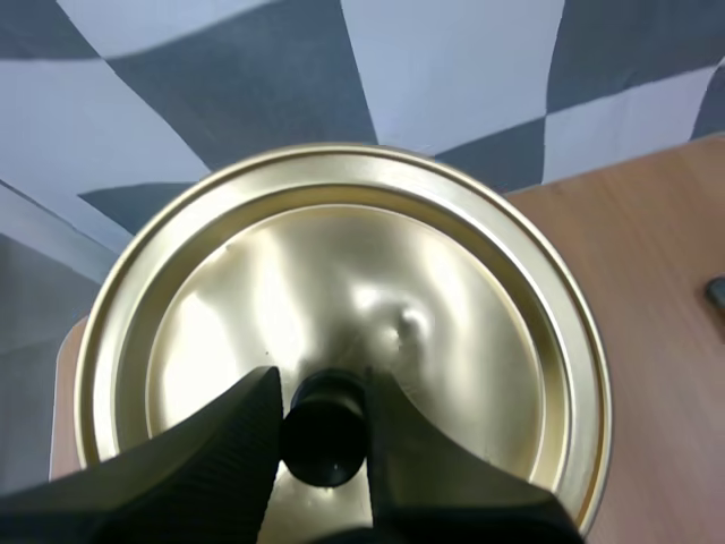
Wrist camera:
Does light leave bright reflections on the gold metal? Yes, several bright reflections
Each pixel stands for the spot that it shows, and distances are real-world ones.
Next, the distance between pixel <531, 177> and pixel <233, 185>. Roughly 374mm in a straight line.
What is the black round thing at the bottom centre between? The two gripper fingers
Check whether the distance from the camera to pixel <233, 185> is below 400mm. Yes.
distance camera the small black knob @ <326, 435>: It's 113mm away.
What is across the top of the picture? A grey and white checkered surface
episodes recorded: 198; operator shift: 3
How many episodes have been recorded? 198 episodes have been recorded.
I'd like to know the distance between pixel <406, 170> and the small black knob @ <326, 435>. It's about 89mm.
